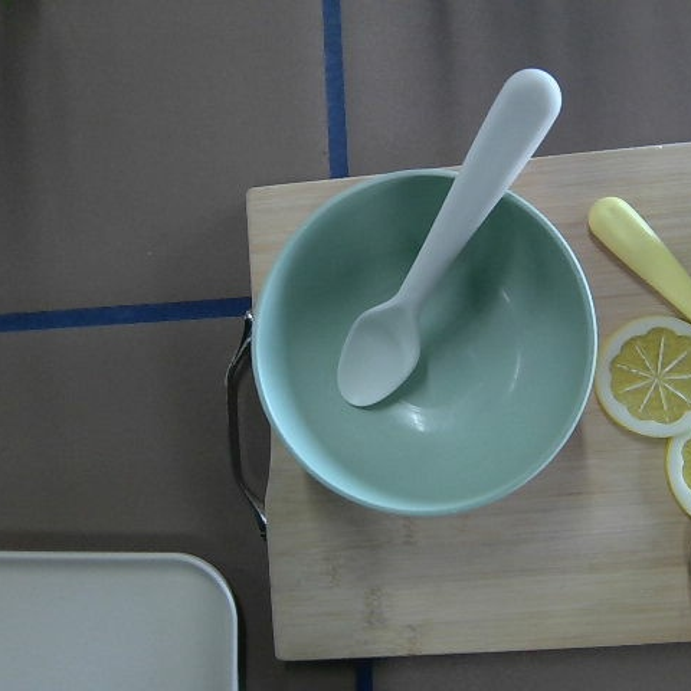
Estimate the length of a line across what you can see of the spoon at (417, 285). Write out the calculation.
Actual size ≈ 16.0 cm
Edges: (351, 404), (539, 70)
Size in pixels = √((539 − 351)² + (404 − 70)²) = 383 px
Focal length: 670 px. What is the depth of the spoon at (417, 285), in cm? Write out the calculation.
Distance = focal length × actual size / size in pixels = 670 × 16.0 / 383 = 28.0 cm
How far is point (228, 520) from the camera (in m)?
0.349
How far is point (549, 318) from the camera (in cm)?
27.7
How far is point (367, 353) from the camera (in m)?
0.301
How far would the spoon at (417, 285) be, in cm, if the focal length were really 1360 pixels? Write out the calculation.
Distance = focal length × actual size / size in pixels = 1360 × 16.0 / 383 = 56.8 cm
